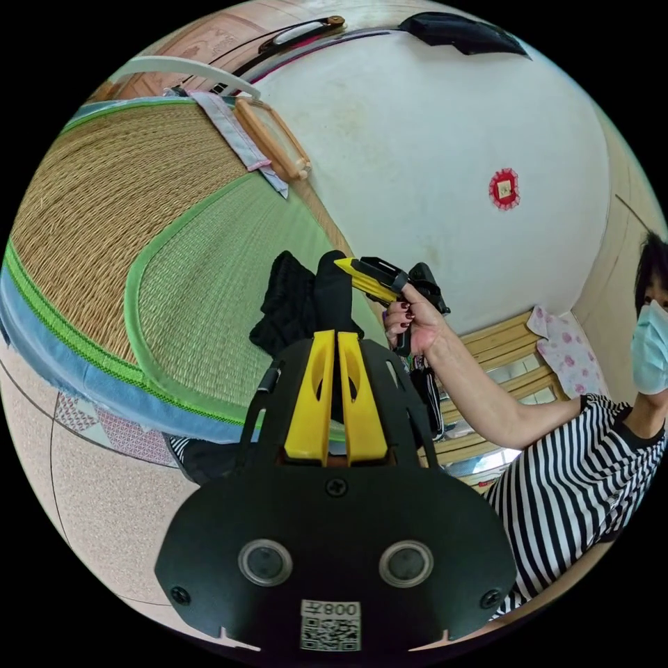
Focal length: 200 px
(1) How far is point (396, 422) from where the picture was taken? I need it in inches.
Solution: 2.7
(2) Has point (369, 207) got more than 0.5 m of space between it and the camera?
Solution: Yes.
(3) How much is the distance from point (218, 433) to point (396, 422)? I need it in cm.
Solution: 23.3
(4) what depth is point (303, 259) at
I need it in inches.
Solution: 19.8
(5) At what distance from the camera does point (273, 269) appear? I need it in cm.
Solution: 34.7
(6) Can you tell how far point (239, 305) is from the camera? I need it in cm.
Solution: 26.0
